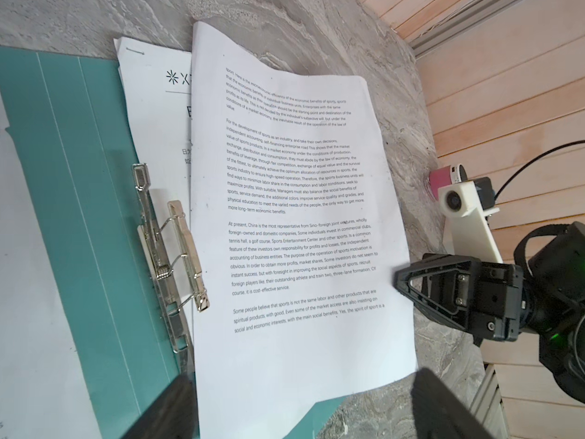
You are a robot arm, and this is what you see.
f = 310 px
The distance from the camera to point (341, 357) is 32 centimeters.
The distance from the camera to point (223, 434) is 22 centimeters.
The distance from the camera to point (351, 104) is 41 centimeters.
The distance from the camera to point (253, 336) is 25 centimeters.
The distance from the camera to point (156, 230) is 21 centimeters.
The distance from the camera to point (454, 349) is 56 centimeters.
